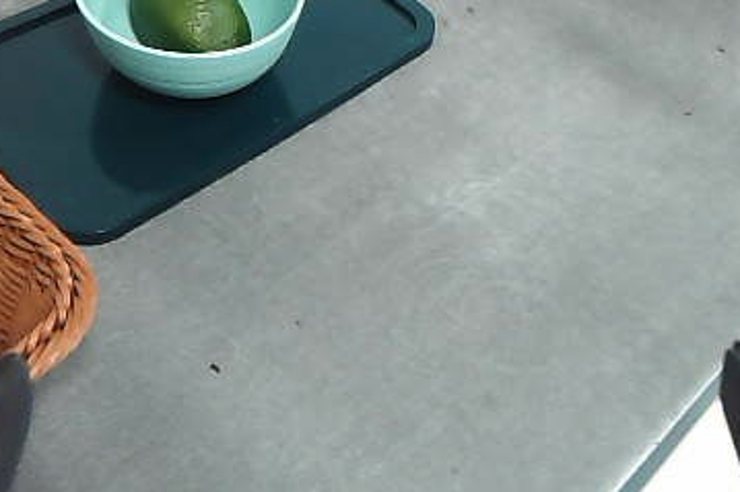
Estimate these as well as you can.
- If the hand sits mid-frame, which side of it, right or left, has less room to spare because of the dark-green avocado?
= left
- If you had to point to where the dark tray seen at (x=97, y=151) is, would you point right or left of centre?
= left
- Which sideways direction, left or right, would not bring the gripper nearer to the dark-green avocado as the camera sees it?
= right
